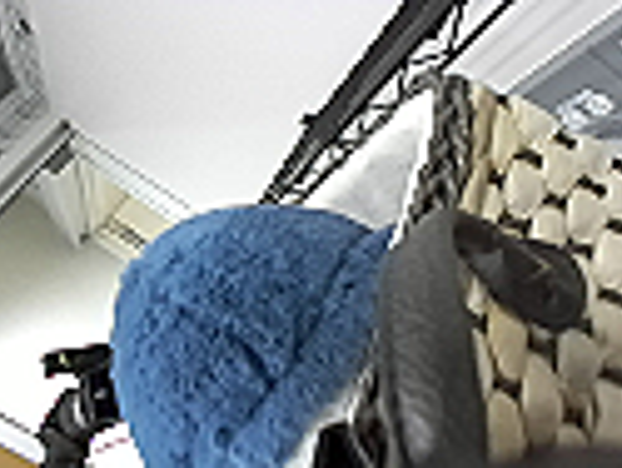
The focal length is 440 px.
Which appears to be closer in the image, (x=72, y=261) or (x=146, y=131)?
(x=146, y=131)

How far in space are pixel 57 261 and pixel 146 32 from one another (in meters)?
2.104

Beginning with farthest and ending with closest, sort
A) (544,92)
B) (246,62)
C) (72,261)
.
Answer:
(72,261), (246,62), (544,92)

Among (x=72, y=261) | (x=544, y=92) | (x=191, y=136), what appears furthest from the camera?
(x=72, y=261)

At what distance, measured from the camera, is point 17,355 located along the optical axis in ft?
7.686

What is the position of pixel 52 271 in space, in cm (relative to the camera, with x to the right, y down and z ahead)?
(-156.7, 22.6, 258.5)

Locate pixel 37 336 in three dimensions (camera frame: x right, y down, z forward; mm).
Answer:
(-1551, 579, 2412)

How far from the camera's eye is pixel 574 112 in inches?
24.46

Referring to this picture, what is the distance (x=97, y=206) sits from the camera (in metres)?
2.325

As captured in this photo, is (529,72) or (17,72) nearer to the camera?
(529,72)

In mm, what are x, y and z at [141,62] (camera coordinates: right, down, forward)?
(-423, -429, 1077)

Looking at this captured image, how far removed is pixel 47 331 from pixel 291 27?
2408 mm

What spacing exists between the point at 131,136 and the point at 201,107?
0.437 m

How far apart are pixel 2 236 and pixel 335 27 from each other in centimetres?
256.3

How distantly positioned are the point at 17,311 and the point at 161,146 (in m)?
1.725

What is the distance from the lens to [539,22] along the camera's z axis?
59.1 cm

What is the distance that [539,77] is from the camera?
0.620 meters

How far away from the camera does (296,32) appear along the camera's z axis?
2.661 feet

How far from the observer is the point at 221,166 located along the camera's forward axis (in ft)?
4.315

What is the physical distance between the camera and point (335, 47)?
31.29 inches

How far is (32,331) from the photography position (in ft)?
7.899

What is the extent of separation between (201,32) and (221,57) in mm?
63
